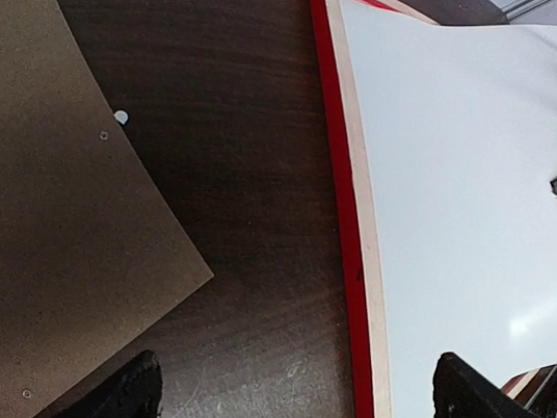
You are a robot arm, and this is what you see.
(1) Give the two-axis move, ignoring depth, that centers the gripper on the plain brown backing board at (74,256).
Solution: left by 10.4 cm and up by 0.3 cm
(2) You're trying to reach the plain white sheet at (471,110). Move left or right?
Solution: right
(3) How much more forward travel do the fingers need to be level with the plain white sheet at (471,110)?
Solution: 25.8 cm
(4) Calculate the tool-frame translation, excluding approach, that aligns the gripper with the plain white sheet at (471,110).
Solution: right by 17.2 cm and up by 3.4 cm
